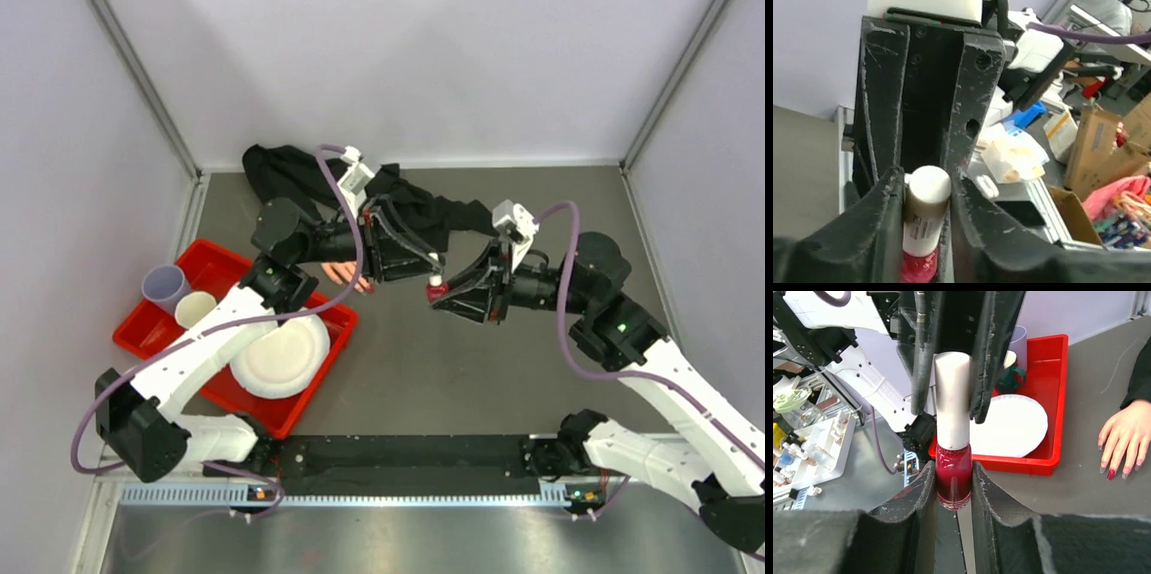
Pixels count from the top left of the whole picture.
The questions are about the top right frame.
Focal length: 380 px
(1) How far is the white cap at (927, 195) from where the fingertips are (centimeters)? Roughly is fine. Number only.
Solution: 4
